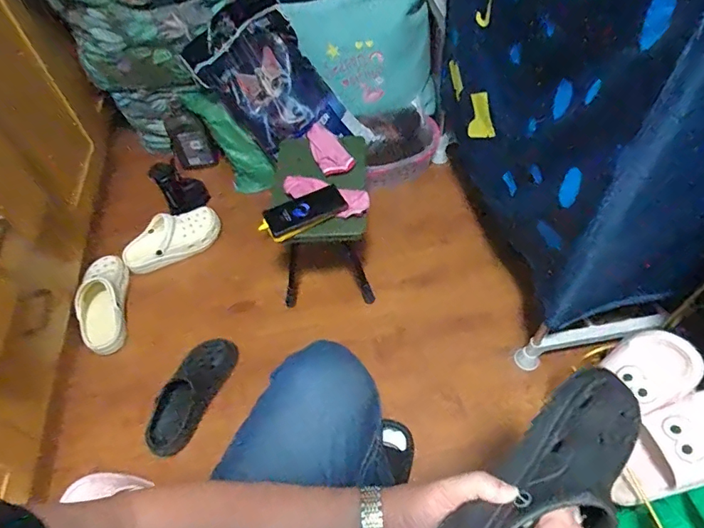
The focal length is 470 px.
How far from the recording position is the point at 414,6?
113.6 cm

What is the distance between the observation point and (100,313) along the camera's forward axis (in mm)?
1071

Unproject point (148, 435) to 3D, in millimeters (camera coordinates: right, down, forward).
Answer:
(-406, 343, 945)

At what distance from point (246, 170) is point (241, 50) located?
1.194ft

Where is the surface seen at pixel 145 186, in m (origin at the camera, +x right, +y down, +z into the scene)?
(-0.600, -0.226, 1.379)

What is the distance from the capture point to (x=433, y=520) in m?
0.414

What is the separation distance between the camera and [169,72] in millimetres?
1112

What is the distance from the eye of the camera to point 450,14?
98.1 cm

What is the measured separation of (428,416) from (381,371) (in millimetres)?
135

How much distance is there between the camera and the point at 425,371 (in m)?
1.033

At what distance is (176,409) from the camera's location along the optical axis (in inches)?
37.46

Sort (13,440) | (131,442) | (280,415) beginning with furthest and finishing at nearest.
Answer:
(131,442), (13,440), (280,415)

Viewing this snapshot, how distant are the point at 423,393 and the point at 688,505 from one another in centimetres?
47.1

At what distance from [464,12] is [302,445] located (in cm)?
86.3

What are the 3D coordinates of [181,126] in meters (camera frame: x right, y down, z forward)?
(-0.453, -0.365, 1.258)

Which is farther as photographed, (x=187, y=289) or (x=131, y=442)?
(x=187, y=289)

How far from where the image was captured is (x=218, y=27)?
3.357 ft

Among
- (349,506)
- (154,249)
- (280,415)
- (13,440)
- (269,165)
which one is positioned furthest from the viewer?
(269,165)

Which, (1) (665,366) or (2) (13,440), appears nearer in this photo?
(1) (665,366)

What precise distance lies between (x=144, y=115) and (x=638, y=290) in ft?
4.024

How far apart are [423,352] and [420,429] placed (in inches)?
6.51

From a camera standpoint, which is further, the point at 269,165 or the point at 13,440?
the point at 269,165

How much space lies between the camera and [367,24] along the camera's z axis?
3.739 ft
